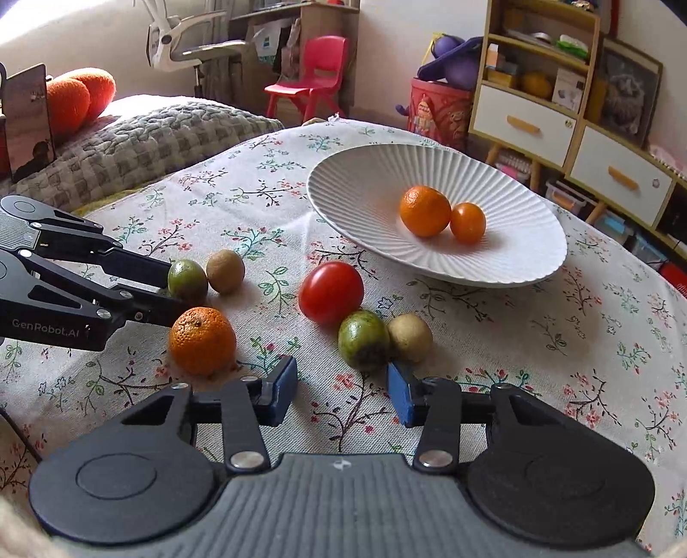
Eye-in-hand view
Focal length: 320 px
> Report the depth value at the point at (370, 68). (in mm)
Roughly 1355 millimeters.
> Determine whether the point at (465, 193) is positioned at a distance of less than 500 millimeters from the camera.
Yes
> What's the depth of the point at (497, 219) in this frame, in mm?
The camera is 252 millimeters from the point at (497, 219).
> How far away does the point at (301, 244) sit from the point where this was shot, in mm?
Roughly 232 millimeters from the viewpoint.
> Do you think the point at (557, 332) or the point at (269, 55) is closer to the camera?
The point at (557, 332), it seems.
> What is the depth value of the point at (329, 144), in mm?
Estimated at 376 millimeters.
